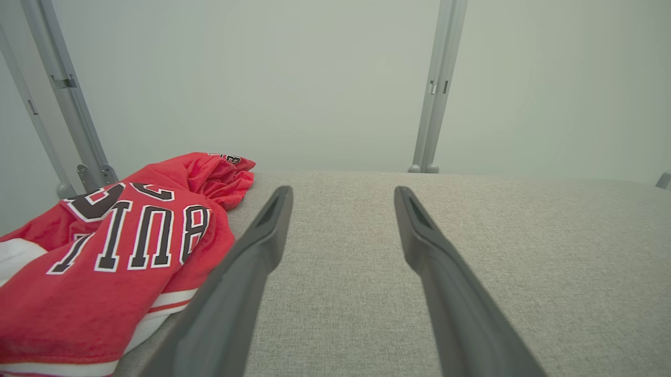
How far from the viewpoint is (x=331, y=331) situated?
0.670ft

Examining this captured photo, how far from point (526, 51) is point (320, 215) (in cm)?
67.1

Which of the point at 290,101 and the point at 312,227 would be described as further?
the point at 290,101

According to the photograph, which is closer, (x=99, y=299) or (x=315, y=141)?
(x=99, y=299)

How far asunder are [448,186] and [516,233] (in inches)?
5.15

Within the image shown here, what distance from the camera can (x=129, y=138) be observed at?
0.68m

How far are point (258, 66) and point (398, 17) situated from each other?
0.34m

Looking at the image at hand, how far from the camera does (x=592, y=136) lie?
2.422ft

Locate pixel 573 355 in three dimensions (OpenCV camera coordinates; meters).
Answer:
(0.184, 0.136, 0.185)

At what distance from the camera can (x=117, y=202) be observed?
0.20 metres

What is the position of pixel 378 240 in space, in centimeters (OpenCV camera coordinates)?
(5.1, 6.8, 29.5)

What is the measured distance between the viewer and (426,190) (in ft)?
1.32

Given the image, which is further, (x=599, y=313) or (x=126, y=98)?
(x=126, y=98)

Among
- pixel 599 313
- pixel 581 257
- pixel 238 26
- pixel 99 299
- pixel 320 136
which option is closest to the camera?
pixel 99 299

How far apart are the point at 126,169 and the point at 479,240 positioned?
0.89m

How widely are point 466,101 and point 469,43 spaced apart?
0.471ft

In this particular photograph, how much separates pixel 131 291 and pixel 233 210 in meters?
0.17

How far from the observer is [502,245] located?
0.29 metres

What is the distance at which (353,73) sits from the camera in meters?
0.63

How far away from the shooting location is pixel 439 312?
6.8 cm

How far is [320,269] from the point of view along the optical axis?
0.26 meters

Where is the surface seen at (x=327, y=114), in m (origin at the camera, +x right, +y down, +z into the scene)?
(-0.020, -0.178, 0.684)

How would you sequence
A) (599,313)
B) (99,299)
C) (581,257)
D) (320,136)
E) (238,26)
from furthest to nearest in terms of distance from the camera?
(320,136) > (238,26) > (581,257) > (599,313) > (99,299)
